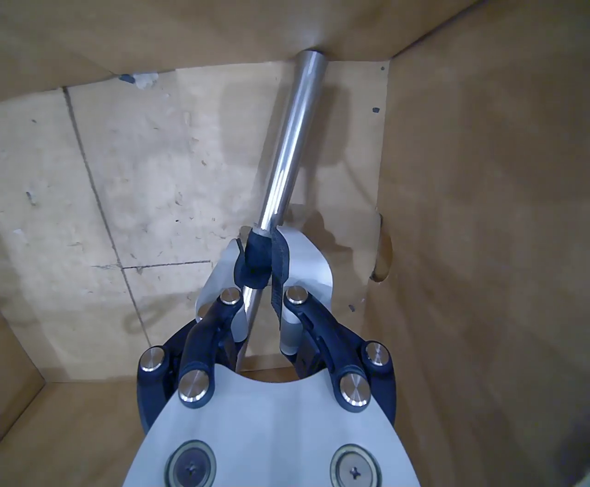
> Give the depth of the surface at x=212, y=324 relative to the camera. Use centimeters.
7.9 cm or so.
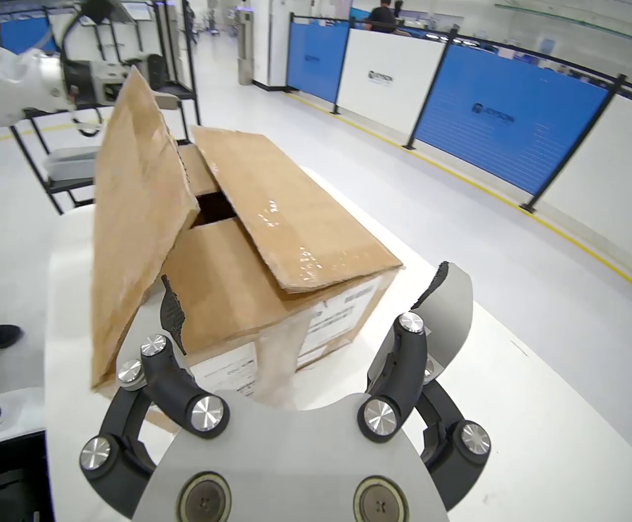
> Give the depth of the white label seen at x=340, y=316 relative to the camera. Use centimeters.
23.1 cm or so.
